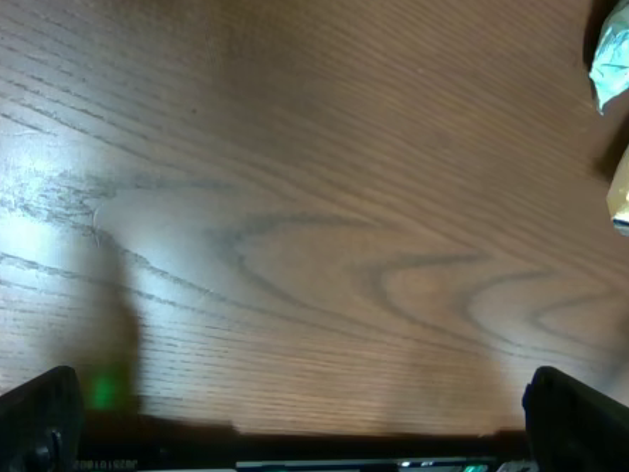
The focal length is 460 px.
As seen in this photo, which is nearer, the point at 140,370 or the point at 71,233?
the point at 71,233

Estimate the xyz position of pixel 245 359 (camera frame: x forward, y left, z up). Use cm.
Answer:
(33.0, 5.0, -8.9)

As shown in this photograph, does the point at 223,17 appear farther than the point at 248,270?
No

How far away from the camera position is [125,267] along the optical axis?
0.860 ft

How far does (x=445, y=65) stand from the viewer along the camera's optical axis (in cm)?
27.5

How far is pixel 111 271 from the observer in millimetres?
260

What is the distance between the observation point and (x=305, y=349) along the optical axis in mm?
346

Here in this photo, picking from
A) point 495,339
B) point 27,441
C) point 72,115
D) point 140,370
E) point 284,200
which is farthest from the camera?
point 495,339

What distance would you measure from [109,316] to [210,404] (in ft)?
0.363

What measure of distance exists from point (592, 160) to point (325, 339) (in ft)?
0.817

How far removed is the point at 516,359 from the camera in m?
0.456

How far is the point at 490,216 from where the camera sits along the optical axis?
34.9 centimetres

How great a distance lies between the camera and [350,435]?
42.0 cm

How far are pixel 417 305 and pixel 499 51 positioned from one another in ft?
0.624

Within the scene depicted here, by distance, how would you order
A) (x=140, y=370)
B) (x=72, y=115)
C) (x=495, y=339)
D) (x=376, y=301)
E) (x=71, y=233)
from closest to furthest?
(x=72, y=115), (x=71, y=233), (x=140, y=370), (x=376, y=301), (x=495, y=339)

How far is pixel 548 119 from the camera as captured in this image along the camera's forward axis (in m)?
0.325

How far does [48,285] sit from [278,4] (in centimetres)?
19.4

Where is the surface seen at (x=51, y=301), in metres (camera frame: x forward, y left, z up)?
(0.256, 0.150, -0.037)

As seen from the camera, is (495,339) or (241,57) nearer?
(241,57)

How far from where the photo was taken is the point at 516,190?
0.346 meters

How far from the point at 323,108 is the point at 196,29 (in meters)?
0.080

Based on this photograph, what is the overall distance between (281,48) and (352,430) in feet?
1.086

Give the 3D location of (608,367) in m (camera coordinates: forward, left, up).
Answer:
(0.535, -0.337, -0.151)
